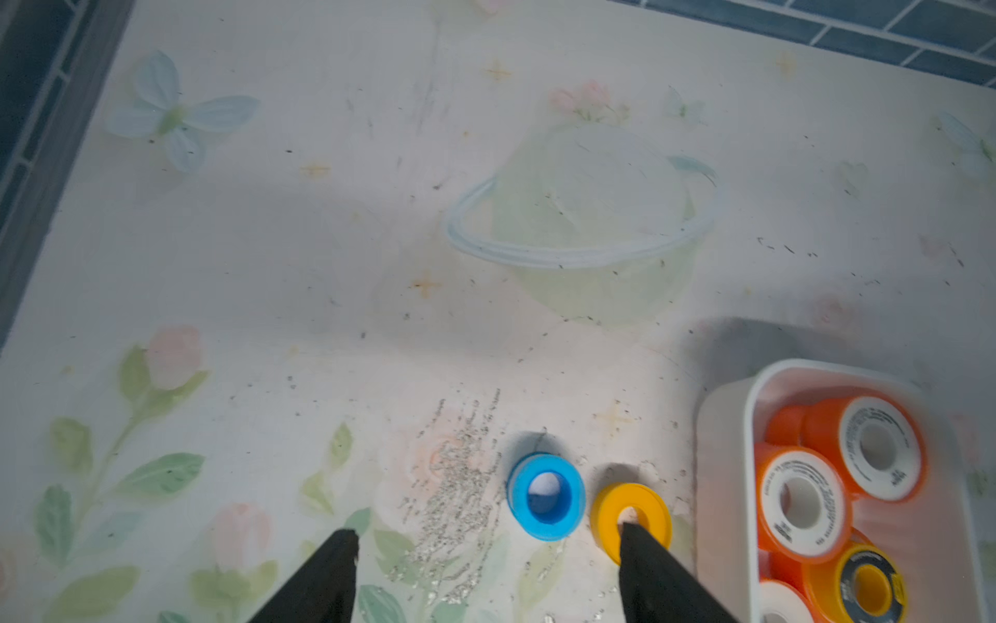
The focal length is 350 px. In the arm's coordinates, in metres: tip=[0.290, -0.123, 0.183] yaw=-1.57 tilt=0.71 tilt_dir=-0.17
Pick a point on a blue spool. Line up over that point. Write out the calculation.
Blue spool: at (551, 524)
Spot straight below the gripper: (453, 460)
Error right in the image ~ 0.068 m
Error up in the image ~ -0.039 m
Image right, in the arm's axes = (cos(yaw), sin(yaw)) = (cos(-1.57), sin(-1.57)) = (0.001, -1.000)
Image up, in the arm's axes = (-sin(yaw), cos(yaw)) = (1.000, 0.001)
Move = error right * image right + error up * image up = 0.068 * (0.001, -1.000) + (-0.039) * (1.000, 0.001) = (-0.039, -0.068) m
Goal = tip + move = (0.290, -0.123) + (-0.039, -0.068) = (0.251, -0.191) m
Distance to move = sqrt((-0.039)**2 + (-0.068)**2) = 0.078 m
Lined up to begin with (within 0.02 m)? 0.078 >= 0.02, so no
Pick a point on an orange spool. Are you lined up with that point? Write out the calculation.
Orange spool: at (804, 504)
Spot straight below the gripper: (453, 460)
Error right in the image ~ 0.248 m
Error up in the image ~ -0.028 m
Image right, in the arm's axes = (cos(yaw), sin(yaw)) = (cos(-1.57), sin(-1.57)) = (0.001, -1.000)
Image up, in the arm's axes = (-sin(yaw), cos(yaw)) = (1.000, 0.001)
Move = error right * image right + error up * image up = 0.248 * (0.001, -1.000) + (-0.028) * (1.000, 0.001) = (-0.028, -0.248) m
Goal = tip + move = (0.290, -0.123) + (-0.028, -0.248) = (0.262, -0.371) m
Distance to move = sqrt((-0.028)**2 + (-0.248)**2) = 0.250 m
Lined up (within 0.02 m)? 0.250 >= 0.02, so no
